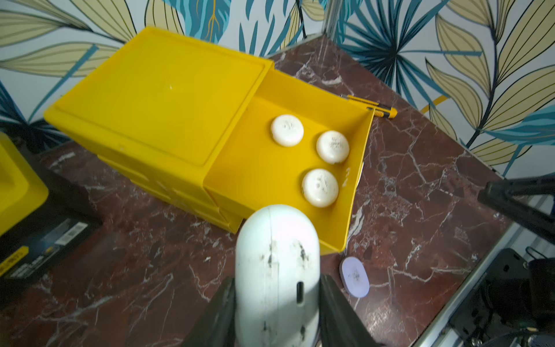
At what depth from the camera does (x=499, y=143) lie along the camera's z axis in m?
0.491

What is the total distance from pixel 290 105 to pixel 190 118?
0.159 meters

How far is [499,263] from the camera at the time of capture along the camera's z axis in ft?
1.202

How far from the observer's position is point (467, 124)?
0.526 m

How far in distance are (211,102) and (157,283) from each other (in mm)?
314

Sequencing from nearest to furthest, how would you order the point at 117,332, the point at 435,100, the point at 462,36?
1. the point at 117,332
2. the point at 462,36
3. the point at 435,100

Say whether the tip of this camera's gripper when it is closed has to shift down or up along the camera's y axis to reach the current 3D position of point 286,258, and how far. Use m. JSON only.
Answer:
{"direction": "up", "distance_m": 0.017}

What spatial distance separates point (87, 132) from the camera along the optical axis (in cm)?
20.7

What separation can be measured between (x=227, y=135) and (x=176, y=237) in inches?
10.58

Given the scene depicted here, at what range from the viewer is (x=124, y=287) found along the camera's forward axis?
0.337 metres

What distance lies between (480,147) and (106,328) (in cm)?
90.8

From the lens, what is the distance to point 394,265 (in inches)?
14.47

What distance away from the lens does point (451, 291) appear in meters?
0.352

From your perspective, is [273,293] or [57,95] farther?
[57,95]

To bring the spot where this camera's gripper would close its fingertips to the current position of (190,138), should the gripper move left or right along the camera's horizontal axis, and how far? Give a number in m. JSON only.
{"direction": "left", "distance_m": 0.094}

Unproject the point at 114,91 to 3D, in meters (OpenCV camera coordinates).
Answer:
(-0.195, -0.091, 0.233)

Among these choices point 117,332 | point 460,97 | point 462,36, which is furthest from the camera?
point 460,97

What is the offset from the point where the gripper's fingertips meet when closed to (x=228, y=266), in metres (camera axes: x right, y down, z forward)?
(-0.090, 0.112, 0.263)

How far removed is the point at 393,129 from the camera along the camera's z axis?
0.514 meters

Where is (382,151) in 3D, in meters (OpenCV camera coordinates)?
(0.261, -0.050, 0.483)

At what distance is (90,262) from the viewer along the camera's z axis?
35.2 centimetres

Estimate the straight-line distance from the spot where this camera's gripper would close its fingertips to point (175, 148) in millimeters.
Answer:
168

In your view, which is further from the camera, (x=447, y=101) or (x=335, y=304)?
(x=447, y=101)

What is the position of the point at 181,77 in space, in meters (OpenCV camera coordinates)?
(-0.123, -0.115, 0.250)

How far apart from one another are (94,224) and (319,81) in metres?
0.626

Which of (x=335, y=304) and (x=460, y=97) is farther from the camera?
(x=460, y=97)

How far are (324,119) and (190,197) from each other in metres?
0.225
